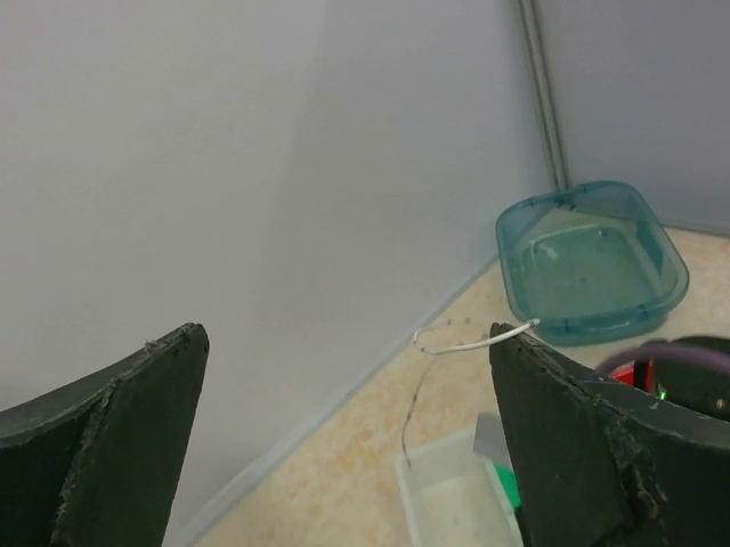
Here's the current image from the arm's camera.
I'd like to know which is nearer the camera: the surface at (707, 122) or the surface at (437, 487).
The surface at (437, 487).
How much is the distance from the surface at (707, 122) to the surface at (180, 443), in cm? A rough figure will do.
Roughly 96 cm.
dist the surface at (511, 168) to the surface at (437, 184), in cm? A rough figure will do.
Roughly 21 cm.
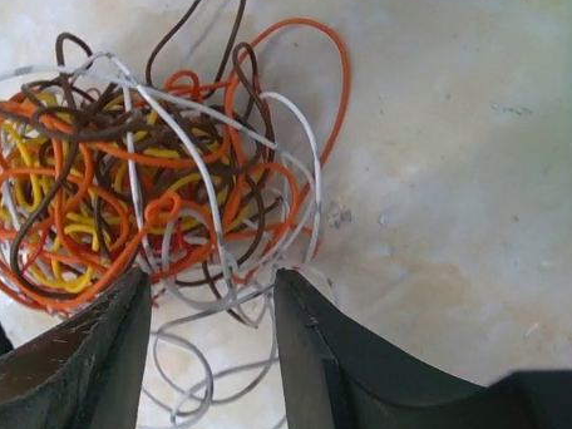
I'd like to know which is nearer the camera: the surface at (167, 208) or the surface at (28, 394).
The surface at (28, 394).
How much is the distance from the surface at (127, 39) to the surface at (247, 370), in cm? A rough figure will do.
Roughly 14 cm.
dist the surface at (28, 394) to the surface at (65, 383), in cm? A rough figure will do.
Roughly 1 cm.
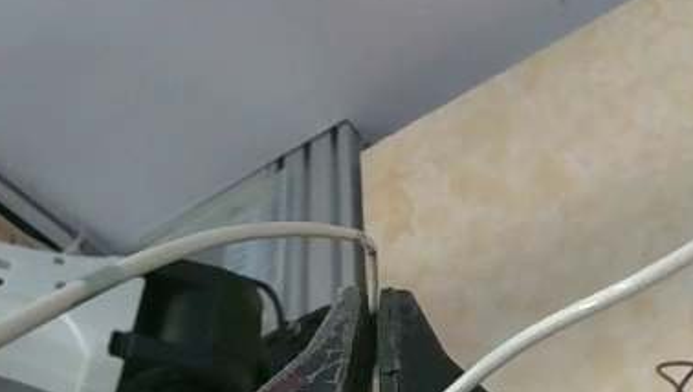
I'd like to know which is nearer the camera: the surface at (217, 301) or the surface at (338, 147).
The surface at (217, 301).
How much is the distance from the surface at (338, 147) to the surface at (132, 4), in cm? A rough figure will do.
Roughly 20 cm.
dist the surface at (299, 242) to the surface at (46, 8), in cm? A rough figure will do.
Roughly 27 cm.
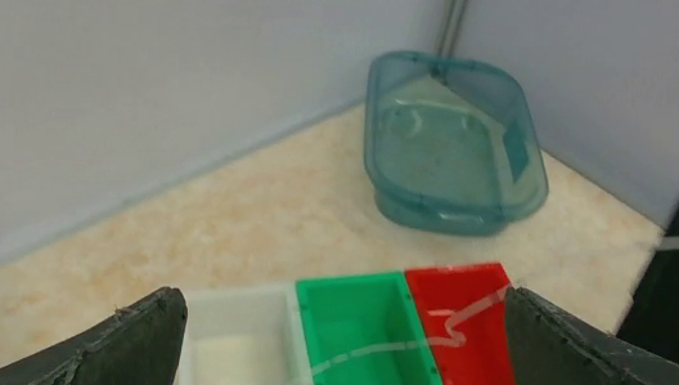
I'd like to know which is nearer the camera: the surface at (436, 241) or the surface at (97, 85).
The surface at (97, 85).
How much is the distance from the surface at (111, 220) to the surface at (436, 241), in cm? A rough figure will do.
Roughly 43 cm.
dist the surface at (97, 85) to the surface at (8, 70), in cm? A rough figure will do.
Roughly 10 cm.
